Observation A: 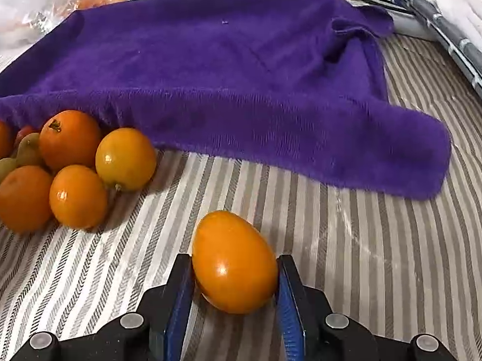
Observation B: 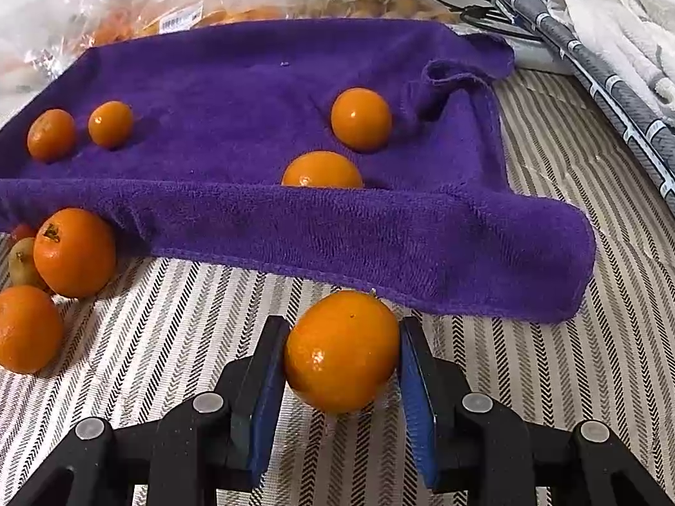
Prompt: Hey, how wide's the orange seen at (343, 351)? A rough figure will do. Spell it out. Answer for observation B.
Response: three centimetres

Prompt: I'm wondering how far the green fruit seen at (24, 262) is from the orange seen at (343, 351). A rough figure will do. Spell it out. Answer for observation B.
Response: sixteen centimetres

